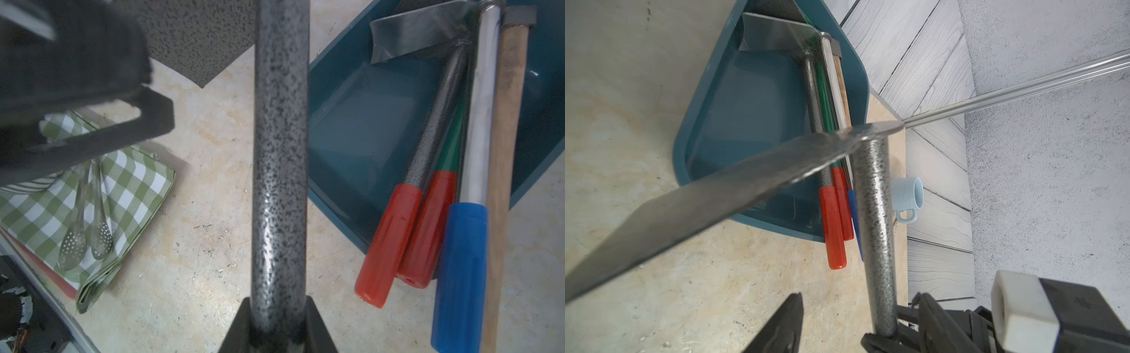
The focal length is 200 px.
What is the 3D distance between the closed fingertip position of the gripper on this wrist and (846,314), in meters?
0.392

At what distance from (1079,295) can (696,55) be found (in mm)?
387

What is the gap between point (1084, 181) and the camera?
50.2cm

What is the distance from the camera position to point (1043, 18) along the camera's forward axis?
1.343ft

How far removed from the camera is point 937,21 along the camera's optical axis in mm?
421

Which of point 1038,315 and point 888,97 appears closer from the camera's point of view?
point 1038,315

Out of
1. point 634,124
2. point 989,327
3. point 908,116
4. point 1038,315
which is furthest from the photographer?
point 908,116

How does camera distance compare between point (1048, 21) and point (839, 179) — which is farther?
point (1048, 21)

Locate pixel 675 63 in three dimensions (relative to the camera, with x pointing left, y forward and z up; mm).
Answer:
(198, 220, 130)

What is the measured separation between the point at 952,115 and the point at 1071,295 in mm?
680

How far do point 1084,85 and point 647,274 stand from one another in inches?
36.72

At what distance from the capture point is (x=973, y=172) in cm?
64.6

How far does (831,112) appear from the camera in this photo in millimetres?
303

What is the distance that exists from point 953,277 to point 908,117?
54.0 centimetres

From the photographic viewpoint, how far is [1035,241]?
1.774 feet

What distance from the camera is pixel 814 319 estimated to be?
0.356 m

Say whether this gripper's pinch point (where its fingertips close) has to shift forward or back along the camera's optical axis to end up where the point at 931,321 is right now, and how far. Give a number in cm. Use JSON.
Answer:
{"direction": "back", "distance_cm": 2.1}

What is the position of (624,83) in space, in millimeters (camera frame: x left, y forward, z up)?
(218, 188, 92)

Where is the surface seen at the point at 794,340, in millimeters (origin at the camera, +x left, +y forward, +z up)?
(25, 81, -59)

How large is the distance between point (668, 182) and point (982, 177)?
737 mm

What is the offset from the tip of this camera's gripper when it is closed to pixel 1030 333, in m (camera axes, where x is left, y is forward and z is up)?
(-0.086, 0.001, -0.016)

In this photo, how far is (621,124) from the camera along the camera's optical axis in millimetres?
185

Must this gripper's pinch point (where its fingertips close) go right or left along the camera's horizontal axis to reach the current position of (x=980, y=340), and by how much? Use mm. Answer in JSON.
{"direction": "right", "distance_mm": 96}

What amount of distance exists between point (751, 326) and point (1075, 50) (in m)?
0.849

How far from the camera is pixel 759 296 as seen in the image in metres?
0.278

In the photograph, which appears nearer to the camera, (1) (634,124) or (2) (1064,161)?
(1) (634,124)

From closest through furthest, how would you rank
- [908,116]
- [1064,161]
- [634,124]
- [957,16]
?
[634,124] → [957,16] → [1064,161] → [908,116]
